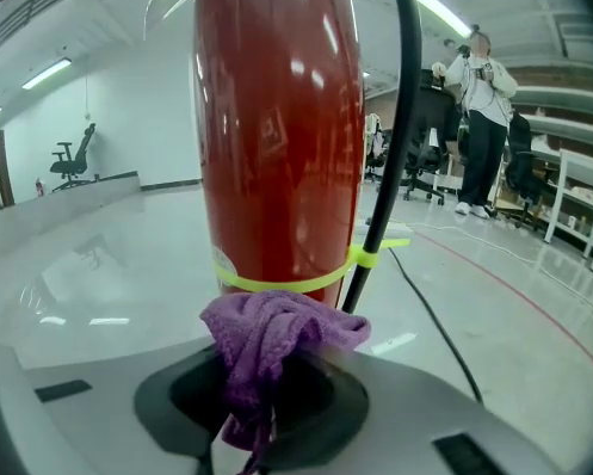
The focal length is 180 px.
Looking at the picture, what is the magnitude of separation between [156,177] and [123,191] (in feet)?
2.281

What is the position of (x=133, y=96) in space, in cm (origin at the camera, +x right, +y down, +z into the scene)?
(-242.7, -232.5, 167.8)

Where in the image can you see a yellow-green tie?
(290,285)

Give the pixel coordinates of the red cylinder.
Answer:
(275, 115)

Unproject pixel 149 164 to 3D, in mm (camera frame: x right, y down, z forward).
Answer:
(-2312, -1240, 2200)

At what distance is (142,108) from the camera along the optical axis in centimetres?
182.5

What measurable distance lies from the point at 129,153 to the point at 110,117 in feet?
2.467

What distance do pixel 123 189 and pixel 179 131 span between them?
1.249 m

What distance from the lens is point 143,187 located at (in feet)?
7.502

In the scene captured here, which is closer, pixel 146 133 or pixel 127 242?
pixel 127 242

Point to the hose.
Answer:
(399,131)

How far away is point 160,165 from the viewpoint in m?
2.280

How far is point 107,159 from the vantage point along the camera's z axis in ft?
6.086

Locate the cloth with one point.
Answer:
[275, 340]

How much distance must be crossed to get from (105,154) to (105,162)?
0.145m

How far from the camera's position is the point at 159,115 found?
198.8cm

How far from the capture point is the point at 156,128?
6.717 feet

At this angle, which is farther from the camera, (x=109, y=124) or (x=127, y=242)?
(x=109, y=124)

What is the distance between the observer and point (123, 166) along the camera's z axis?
2020 millimetres

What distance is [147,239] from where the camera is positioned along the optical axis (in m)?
0.547
